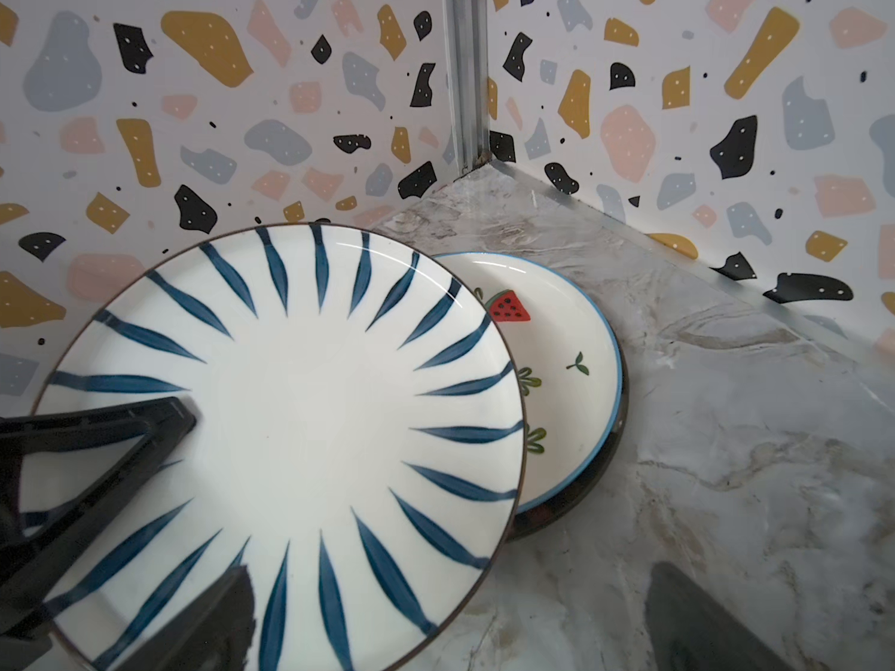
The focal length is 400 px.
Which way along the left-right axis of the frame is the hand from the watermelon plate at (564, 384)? left
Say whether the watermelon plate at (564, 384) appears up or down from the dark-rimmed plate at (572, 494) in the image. up
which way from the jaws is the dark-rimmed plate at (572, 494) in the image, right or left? right
